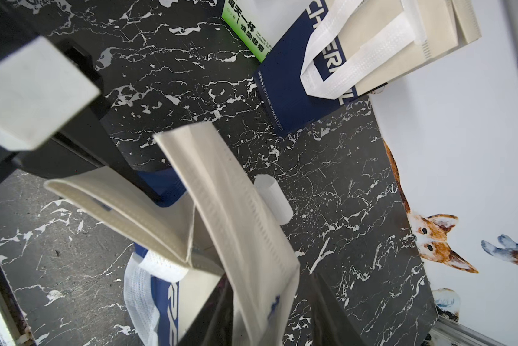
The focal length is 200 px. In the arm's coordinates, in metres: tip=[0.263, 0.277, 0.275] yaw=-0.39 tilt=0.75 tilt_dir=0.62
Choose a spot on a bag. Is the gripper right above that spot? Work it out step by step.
Bag: pixel (386, 28)
Spot straight below the gripper: (275, 282)
Offset right in the picture ≈ 0.122 m
Offset up in the picture ≈ 0.183 m
Picture right, in the arm's axes = (cos(yaw), sin(yaw)) = (cos(-0.39), sin(-0.39)) = (0.925, -0.380)
Picture up, in the arm's axes = (-sin(yaw), cos(yaw)) = (0.380, 0.925)
Move = offset right * picture right + offset up * picture up = 0.122 * (0.925, -0.380) + 0.183 * (0.380, 0.925) = (0.182, 0.123) m
Goal = tip + move = (0.263, 0.277) + (0.182, 0.123) = (0.445, 0.400) m
Length of the move = sqrt(0.182^2 + 0.123^2) = 0.220 m
Lined up (within 0.02 m)? 0.220 >= 0.02, so no
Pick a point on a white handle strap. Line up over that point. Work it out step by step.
White handle strap: pixel (404, 31)
Spot straight below the gripper: (275, 282)
Offset right in the picture ≈ 0.131 m
Offset up in the picture ≈ 0.176 m
Picture right, in the arm's axes = (cos(yaw), sin(yaw)) = (cos(-0.39), sin(-0.39)) = (0.925, -0.380)
Picture up, in the arm's axes = (-sin(yaw), cos(yaw)) = (0.380, 0.925)
Move = offset right * picture right + offset up * picture up = 0.131 * (0.925, -0.380) + 0.176 * (0.380, 0.925) = (0.188, 0.113) m
Goal = tip + move = (0.263, 0.277) + (0.188, 0.113) = (0.451, 0.390) m
Length of the move = sqrt(0.188^2 + 0.113^2) = 0.219 m
Lined up already (within 0.02 m)? 0.219 >= 0.02, so no
